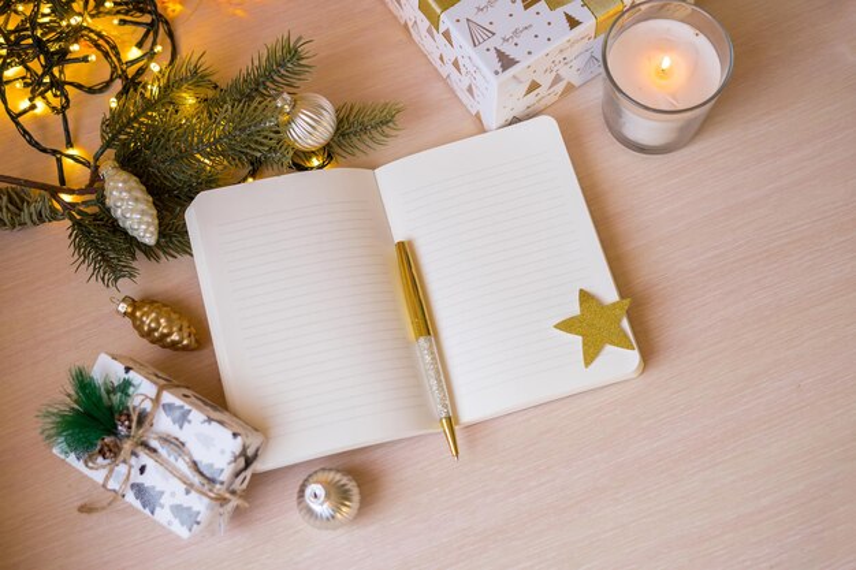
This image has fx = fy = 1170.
Measured across, the open notebook comes to 26.5 cm.
Relative to the camera, the gold pen sits at a depth of 77.2 cm.
Measured along its longest side, the blank notebook page near column 505, row 265 is about 18.4 cm.
The gold pen has a width of 1.0 cm.
The estimated depth of the open notebook from the camera is 77.9 cm.
